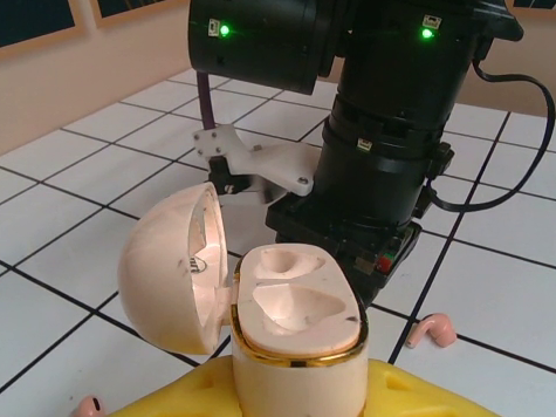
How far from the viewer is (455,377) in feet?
0.888

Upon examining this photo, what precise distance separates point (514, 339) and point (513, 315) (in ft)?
0.068

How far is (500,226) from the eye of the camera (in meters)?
0.389

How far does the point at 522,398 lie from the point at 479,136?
0.347m

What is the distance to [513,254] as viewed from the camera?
35.9 centimetres

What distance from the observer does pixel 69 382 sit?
0.284 meters

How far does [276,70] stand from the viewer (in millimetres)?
205

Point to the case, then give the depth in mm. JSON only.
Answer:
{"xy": [301, 364], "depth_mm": 64}

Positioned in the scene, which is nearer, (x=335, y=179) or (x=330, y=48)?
(x=330, y=48)

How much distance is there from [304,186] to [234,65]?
0.075 meters

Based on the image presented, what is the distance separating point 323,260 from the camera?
0.320 ft

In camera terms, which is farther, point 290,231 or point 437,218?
point 437,218

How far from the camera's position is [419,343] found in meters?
0.294

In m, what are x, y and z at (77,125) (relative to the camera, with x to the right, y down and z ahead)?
(-0.261, -0.107, 0.609)

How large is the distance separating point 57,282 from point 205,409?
33.2cm

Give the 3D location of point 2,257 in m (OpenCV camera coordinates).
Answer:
(-0.231, 0.041, 0.390)

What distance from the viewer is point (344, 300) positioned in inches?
3.11

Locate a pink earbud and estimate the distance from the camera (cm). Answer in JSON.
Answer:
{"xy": [433, 332], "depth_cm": 29.1}

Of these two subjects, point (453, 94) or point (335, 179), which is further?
point (335, 179)
